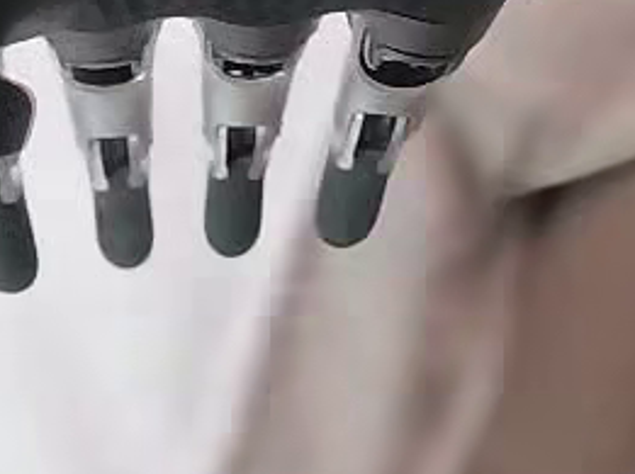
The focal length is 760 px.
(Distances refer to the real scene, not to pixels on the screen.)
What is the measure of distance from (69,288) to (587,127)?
0.330 meters

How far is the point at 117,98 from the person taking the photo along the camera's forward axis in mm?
143

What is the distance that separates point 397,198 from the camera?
41.8cm

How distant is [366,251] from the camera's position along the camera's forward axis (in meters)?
0.401

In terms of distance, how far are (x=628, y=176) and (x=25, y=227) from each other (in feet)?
1.595

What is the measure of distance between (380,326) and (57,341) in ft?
0.542

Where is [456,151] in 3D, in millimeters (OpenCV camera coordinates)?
(72, -43, 458)

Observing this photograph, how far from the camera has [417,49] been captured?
118mm

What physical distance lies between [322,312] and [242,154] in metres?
0.226

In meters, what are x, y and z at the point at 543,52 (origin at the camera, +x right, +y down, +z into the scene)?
(0.124, -0.101, 0.507)

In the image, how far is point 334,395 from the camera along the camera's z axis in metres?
0.384

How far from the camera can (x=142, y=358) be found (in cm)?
34.7

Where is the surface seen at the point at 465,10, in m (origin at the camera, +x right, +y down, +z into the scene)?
(0.018, -0.027, 0.111)

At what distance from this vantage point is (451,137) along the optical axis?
17.87 inches

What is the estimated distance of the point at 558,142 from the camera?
0.514 metres

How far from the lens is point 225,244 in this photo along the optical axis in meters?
0.182

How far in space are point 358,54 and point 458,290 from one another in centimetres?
36.3

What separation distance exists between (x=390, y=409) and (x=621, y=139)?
244 mm
